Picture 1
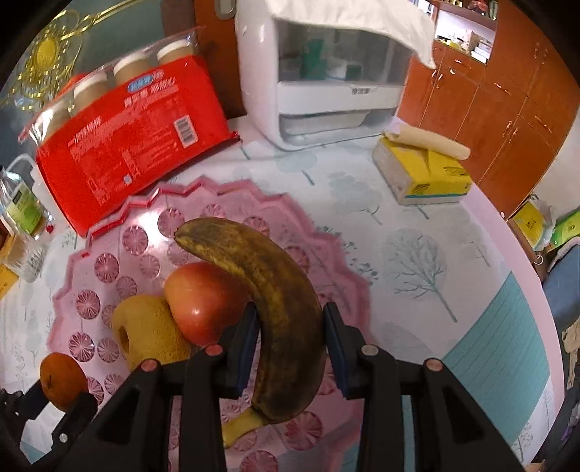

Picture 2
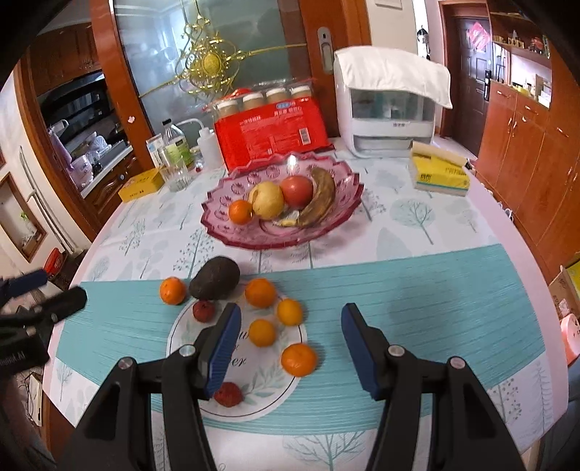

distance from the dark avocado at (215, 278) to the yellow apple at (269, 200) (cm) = 16
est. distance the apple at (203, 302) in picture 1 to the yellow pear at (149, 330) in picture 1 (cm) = 5
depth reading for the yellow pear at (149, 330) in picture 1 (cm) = 12
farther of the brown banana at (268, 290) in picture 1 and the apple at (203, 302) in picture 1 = apple
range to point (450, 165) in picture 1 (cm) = 24
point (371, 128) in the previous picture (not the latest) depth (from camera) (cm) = 34
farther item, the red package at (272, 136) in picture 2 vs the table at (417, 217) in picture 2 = red package
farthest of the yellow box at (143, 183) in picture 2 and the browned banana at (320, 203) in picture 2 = yellow box
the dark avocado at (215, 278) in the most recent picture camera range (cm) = 28
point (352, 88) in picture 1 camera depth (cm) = 23
